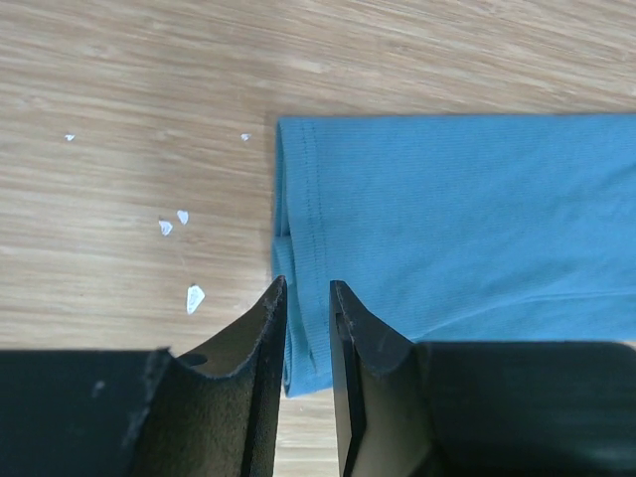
**Question:** Range to the surface at (160, 45)?
**Answer:** Maybe 17.9 centimeters.

**Question:** Find the depth of the surface at (494, 196).
**Answer:** Around 22.2 centimeters.

**Question:** The surface at (427, 225) and the surface at (130, 167): which one is nearer to the camera?
**Answer:** The surface at (130, 167), by the look of it.

